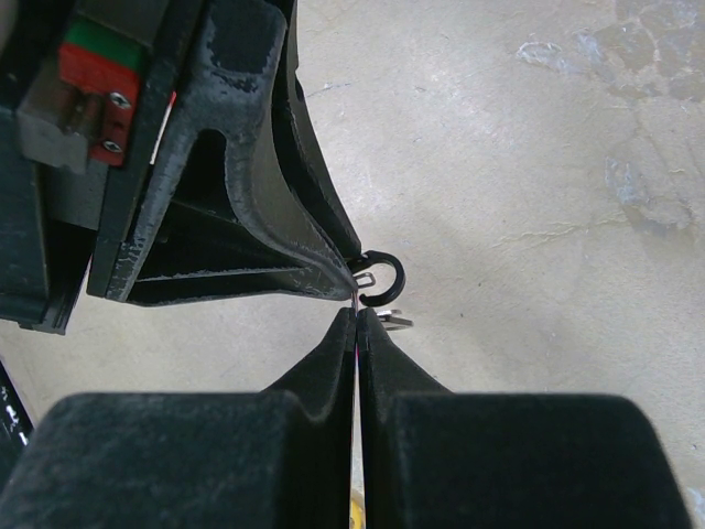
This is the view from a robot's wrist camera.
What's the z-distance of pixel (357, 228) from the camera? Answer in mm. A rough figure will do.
236 millimetres
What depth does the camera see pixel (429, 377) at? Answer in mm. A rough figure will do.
87 millimetres
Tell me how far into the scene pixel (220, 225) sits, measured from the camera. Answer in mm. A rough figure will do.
115 millimetres
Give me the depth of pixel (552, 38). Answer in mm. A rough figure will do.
221 millimetres
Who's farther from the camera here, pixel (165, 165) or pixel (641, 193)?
Pixel (641, 193)
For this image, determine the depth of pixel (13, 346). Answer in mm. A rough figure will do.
283 millimetres
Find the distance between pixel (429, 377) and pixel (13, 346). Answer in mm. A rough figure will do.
313 millimetres
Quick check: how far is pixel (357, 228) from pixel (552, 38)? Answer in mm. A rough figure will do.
141 millimetres
